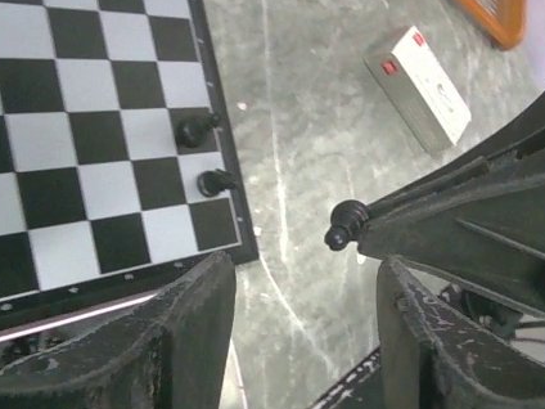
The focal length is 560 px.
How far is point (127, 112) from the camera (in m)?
0.340
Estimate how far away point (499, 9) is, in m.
0.698
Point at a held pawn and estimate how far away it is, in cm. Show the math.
Location: (341, 227)
Edge pixels: (333, 250), (357, 201)
Span in the image = sqrt((357 - 333)**2 + (250 - 201)**2) = 55 px
Actual span ~ 2.0 cm
Depth = focal length * actual span / span in the image = 560 * 2.0 / 55 = 20.4 cm
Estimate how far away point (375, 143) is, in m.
0.512
